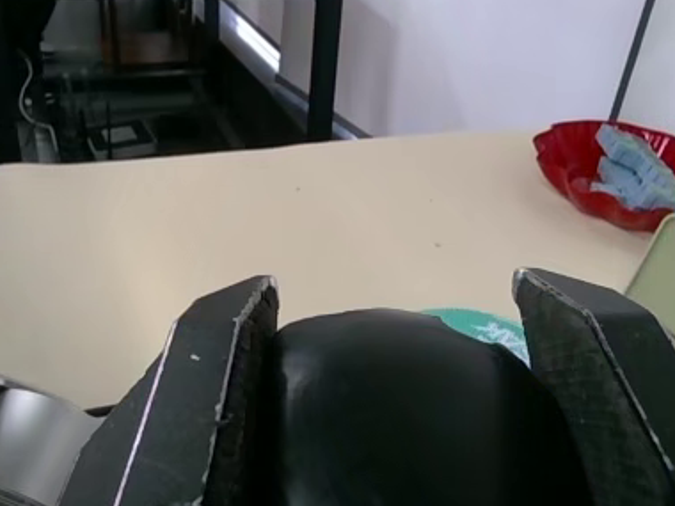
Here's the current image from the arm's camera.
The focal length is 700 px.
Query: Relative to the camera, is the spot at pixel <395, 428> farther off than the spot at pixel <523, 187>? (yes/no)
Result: No
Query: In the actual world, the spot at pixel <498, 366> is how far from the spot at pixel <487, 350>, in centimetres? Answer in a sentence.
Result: I get 0.3 centimetres.
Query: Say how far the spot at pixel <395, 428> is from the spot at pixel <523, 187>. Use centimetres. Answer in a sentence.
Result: The distance is about 74.9 centimetres.
